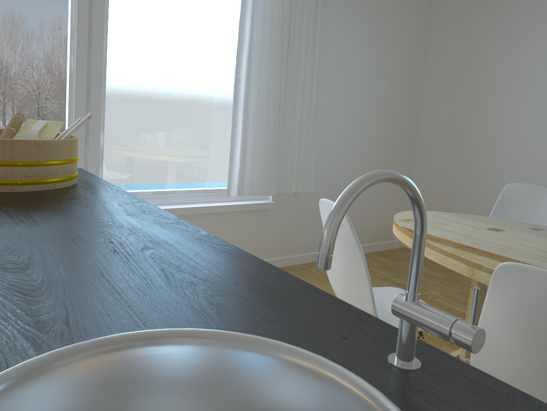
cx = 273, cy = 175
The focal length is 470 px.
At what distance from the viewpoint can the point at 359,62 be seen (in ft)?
13.0

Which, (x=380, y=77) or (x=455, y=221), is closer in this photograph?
(x=455, y=221)

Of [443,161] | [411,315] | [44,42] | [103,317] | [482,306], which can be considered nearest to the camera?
[411,315]

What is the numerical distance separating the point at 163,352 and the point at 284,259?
10.8ft

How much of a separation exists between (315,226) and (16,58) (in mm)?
2473

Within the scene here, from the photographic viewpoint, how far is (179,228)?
1.01 meters

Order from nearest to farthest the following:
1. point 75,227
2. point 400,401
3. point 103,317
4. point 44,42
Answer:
point 400,401 → point 103,317 → point 75,227 → point 44,42

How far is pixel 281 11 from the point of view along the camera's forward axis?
10.8ft

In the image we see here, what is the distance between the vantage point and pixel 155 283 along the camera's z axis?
0.69 m

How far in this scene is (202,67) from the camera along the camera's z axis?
3.21m

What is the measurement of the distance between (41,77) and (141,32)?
65 centimetres

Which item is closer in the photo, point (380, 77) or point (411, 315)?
point (411, 315)

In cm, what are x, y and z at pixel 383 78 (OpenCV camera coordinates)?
(97, -86, 417)

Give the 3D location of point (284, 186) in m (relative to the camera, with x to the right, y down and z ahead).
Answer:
(0.08, 0.08, 3.56)

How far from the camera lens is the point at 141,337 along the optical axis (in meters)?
0.53

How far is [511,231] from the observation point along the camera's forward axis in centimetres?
235

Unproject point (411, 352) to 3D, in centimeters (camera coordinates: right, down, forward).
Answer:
(15, 19, 51)

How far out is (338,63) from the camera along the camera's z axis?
12.6ft

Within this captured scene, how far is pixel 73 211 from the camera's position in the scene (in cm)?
108

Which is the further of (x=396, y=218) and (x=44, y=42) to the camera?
(x=44, y=42)

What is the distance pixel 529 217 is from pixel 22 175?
9.31 ft

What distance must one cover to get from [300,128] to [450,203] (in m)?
1.70

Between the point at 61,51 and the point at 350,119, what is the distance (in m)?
2.29
